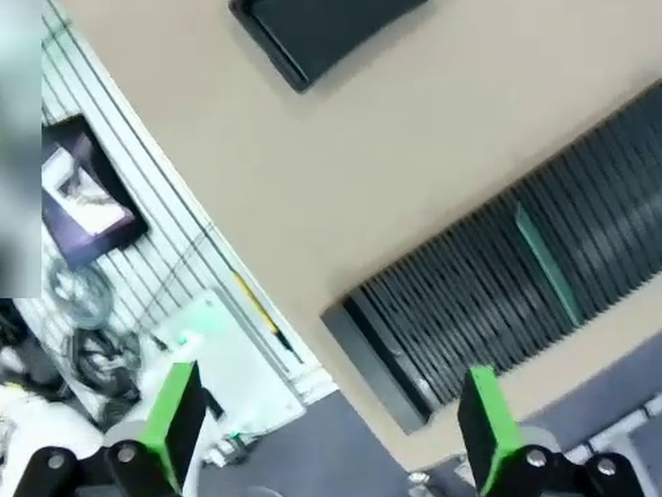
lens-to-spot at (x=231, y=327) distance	28.9 inches
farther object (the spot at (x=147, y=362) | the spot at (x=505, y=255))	the spot at (x=147, y=362)
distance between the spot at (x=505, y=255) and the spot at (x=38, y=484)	18.8 inches
